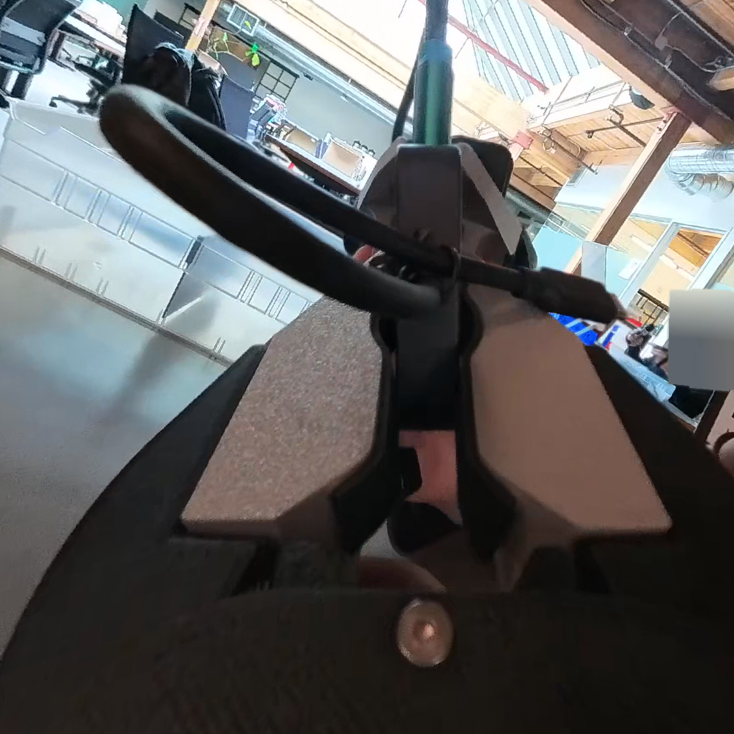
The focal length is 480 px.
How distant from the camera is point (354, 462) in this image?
7.5 centimetres

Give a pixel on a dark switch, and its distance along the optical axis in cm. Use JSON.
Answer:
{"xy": [425, 196], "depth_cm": 9.4}

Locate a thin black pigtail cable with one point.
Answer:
(229, 171)

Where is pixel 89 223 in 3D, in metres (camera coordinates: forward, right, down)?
(0.360, -0.193, -0.108)

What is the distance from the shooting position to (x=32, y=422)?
260 mm

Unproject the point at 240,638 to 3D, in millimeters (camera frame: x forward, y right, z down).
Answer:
(56, -12, 27)

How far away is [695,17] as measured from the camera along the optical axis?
2855 mm

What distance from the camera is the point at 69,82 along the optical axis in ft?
14.15

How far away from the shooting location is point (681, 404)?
7.278 ft

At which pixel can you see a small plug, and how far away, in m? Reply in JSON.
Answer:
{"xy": [570, 292], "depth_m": 0.099}

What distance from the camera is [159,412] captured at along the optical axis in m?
0.31

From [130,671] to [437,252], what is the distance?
7.3cm

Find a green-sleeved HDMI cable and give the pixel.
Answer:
[431, 96]

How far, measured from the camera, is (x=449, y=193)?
93 millimetres

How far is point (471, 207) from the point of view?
0.473 feet

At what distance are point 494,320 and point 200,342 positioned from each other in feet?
1.11
